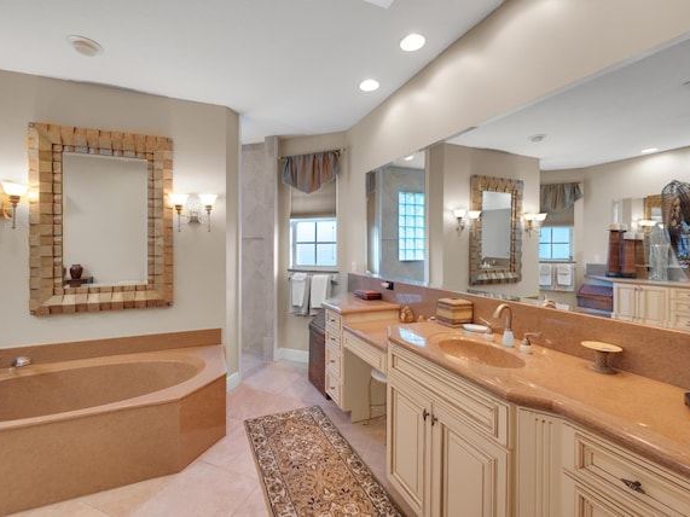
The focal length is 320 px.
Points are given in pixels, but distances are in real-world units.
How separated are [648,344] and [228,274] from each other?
2.95m

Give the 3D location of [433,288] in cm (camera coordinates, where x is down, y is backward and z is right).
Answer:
(21, -227, 62)

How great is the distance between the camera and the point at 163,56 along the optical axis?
7.01ft

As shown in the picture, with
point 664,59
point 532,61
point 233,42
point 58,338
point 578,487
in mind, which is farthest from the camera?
point 58,338

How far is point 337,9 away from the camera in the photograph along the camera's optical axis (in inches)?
69.6

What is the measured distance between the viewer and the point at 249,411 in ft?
8.80

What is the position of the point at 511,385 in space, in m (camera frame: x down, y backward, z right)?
(0.42, -1.07, 0.55)

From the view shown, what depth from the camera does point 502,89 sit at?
5.67 feet

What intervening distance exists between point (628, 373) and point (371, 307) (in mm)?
1575

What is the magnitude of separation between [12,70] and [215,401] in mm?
2872

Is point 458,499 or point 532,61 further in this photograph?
point 532,61

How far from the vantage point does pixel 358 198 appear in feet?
11.1

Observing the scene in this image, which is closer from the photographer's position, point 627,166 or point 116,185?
point 627,166

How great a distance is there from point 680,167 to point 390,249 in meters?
1.92

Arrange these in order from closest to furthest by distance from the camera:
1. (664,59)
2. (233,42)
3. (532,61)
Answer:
(664,59)
(532,61)
(233,42)

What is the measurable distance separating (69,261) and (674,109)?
369 cm

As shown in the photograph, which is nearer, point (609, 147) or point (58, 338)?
point (609, 147)

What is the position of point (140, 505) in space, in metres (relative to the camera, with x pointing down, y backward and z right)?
(1.35, -1.68, -1.12)

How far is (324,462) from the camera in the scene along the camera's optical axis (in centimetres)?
205

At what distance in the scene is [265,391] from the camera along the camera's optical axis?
9.96ft

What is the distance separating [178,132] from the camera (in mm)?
2785

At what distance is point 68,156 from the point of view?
8.05 feet

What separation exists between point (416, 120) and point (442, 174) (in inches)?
22.0
